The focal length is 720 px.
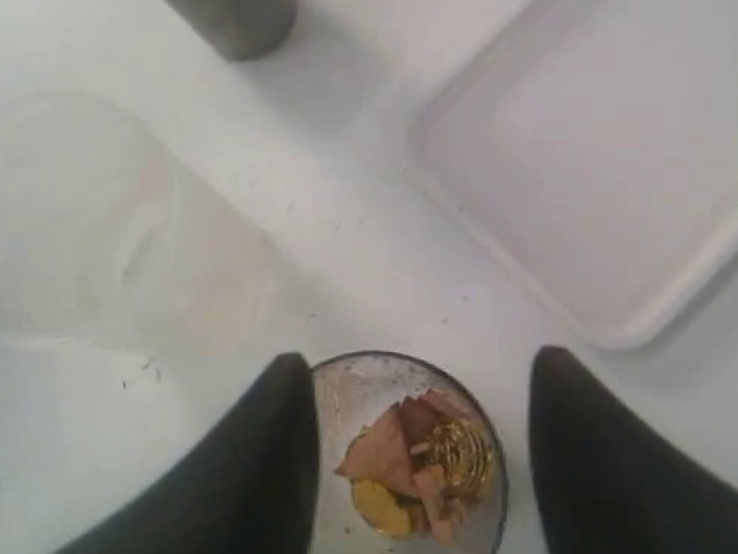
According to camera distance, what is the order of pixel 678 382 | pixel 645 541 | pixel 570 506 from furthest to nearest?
pixel 678 382, pixel 570 506, pixel 645 541

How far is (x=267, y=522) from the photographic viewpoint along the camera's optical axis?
9.1 centimetres

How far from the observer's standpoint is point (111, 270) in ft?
1.228

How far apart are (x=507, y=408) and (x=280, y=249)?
0.149 metres

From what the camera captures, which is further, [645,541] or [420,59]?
[420,59]

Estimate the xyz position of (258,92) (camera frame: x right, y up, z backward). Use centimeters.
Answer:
(-6.5, 10.9, -42.6)

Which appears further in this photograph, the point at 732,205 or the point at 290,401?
the point at 732,205

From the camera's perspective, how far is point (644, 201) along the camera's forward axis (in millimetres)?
375

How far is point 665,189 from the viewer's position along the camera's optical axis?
1.230 ft

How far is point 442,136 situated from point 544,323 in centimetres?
11.7

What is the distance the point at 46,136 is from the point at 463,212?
20.3 centimetres

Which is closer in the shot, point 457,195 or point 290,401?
point 290,401

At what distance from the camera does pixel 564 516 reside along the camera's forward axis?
0.098m

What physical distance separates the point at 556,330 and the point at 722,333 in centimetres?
8.2

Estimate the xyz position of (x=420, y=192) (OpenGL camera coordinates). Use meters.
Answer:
(0.029, 0.047, -0.398)

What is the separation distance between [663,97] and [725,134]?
0.037 m

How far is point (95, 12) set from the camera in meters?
0.455

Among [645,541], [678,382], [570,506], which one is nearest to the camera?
[645,541]

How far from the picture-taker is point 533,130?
0.392m

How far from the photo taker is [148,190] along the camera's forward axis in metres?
0.356

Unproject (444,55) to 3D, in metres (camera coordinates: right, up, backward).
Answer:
(0.043, 0.128, -0.410)

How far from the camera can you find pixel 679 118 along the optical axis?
380 millimetres

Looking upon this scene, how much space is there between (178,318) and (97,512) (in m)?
0.117
